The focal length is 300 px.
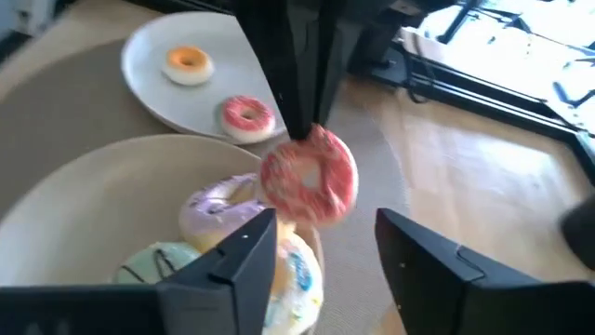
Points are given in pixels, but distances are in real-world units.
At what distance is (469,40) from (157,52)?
10.701ft

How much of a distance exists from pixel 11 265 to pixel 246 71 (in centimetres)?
27.0

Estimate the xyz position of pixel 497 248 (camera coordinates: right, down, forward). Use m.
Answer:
(0.208, 0.085, 0.320)

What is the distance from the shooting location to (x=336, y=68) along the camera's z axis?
140mm

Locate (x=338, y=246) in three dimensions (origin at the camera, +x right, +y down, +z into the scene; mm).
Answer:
(32, 68, 266)

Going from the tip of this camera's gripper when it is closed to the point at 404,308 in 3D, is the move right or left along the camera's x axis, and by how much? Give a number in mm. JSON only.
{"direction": "right", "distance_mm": 18}

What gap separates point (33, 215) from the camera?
0.186 meters

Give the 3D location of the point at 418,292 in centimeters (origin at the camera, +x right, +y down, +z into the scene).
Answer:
(2.9, 3.1, 7.6)

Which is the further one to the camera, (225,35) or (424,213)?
(225,35)

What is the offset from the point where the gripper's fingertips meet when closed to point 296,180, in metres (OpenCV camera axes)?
(-0.014, -0.014, 0.031)

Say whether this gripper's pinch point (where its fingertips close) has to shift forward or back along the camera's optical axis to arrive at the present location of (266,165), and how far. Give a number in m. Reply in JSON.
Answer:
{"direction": "forward", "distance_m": 0.034}

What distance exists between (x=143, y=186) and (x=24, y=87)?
15.0cm

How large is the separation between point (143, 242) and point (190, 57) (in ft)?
0.658

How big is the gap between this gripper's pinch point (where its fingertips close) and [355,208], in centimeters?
19.1

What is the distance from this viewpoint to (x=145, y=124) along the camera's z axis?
0.914ft

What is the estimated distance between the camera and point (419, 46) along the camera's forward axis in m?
0.512

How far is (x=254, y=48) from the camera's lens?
144 millimetres

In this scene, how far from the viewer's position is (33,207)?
0.187 m

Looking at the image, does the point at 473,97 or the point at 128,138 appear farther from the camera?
the point at 473,97

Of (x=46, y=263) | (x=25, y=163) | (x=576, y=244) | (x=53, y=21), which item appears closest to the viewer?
(x=46, y=263)

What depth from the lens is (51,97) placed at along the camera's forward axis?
265 millimetres

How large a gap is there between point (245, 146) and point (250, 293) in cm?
23.4

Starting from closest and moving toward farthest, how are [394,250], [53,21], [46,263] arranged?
[394,250]
[46,263]
[53,21]

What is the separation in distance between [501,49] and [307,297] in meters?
3.582

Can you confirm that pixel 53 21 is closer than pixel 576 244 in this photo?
Yes

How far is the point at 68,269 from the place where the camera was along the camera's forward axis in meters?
0.191

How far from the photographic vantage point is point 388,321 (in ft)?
0.792
